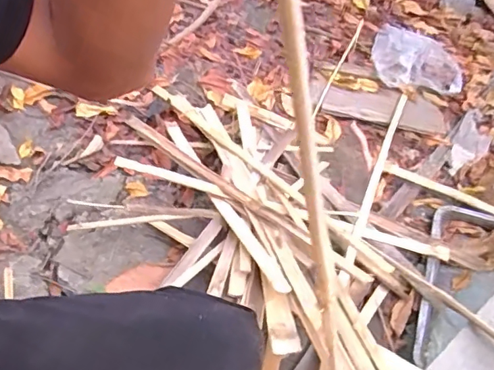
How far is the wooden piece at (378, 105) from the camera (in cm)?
118.9
